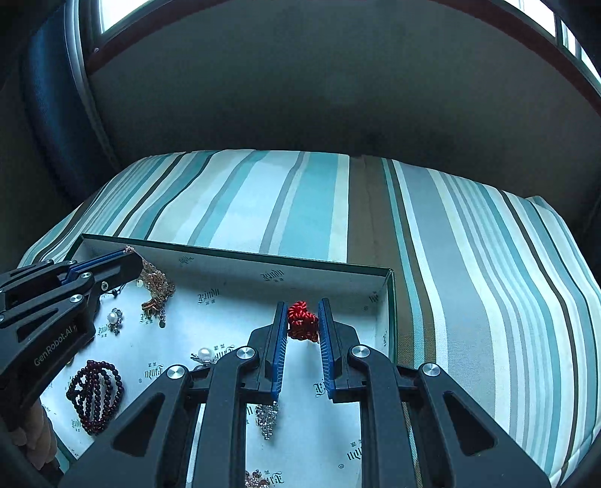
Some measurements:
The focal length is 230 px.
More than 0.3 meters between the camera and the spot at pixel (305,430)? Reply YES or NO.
NO
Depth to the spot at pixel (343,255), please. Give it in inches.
7.7
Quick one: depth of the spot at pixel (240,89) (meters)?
0.436
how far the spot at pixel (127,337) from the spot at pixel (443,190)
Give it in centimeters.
39.3
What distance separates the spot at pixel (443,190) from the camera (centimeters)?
26.5
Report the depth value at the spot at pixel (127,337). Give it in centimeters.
14.2
